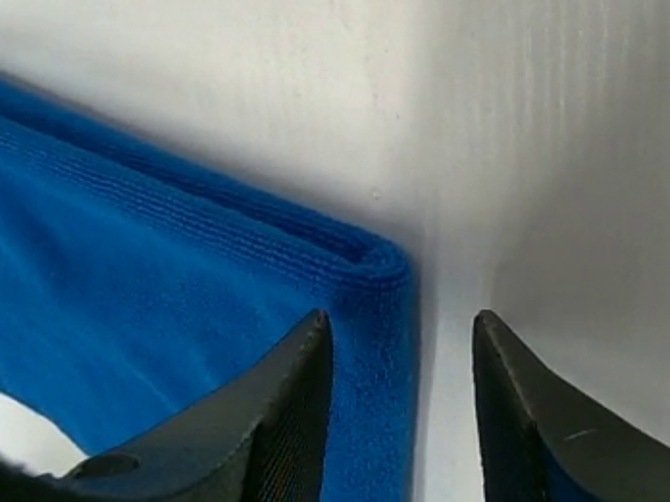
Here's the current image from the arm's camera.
The blue towel at <135, 291> is less than 7 inches from camera, true? Return a boolean. false
how far is the blue towel at <135, 291> from the spot at pixel <295, 150> in real life Going straight from the spot at pixel <295, 150> to the blue towel at <135, 291> covers 3.1 inches.
How far into the scene is the spot at pixel <295, 150>, counting from the camera? The estimated depth of the spot at pixel <295, 150> from the camera is 6.9 inches.
Estimate depth: the spot at pixel <39, 341>. The camera's distance to the spot at pixel <39, 341> comes out to 11.5 inches.
is the spot at pixel <507, 356> nearer to camera compared to the spot at pixel <387, 79>
Return a boolean. true
Distance of the spot at pixel <160, 352> from the lens? The spot at pixel <160, 352> is at a depth of 9.0 inches.
Which of these is closer to the viewer: the spot at pixel <586, 352> or the spot at pixel <193, 189>? Of the spot at pixel <193, 189> and the spot at pixel <586, 352>, the one nearer the lens is the spot at pixel <586, 352>.
